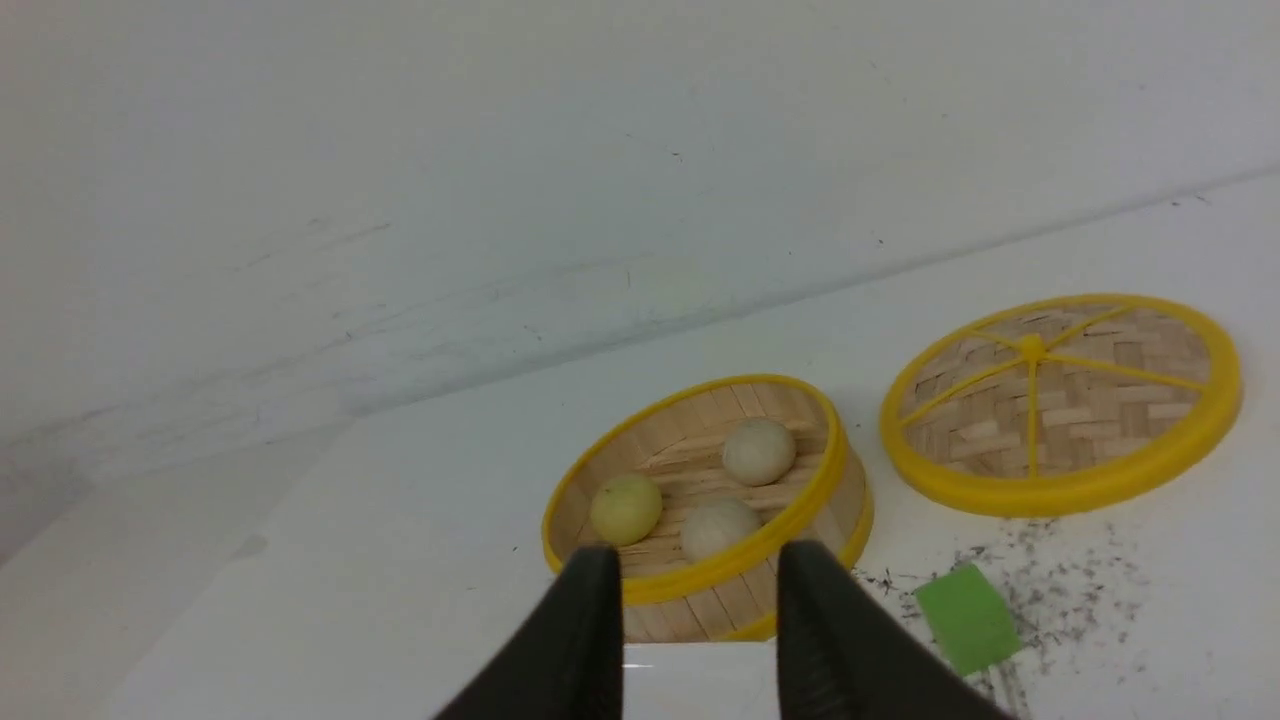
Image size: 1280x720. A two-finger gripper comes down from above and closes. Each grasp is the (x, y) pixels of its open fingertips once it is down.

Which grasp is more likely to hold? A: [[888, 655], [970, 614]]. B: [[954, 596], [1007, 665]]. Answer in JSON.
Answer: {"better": "B", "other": "finger_hits_object"}

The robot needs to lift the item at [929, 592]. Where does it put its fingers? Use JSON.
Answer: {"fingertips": [[920, 655], [1022, 609]]}

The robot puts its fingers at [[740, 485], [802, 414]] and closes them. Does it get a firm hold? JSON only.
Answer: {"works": false, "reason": "blocked"}

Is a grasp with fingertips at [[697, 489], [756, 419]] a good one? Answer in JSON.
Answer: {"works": false, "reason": "slips"}

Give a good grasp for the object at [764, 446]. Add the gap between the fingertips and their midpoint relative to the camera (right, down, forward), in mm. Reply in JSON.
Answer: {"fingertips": [[715, 483], [809, 438]], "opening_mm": 73, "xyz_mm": [72, 59, 638]}

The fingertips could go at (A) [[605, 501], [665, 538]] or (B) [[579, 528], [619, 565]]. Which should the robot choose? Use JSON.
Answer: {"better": "A", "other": "slips"}

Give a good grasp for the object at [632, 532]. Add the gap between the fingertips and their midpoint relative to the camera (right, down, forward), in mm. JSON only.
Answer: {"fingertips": [[589, 546], [677, 491]], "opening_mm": 74, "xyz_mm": [-19, 102, 647]}

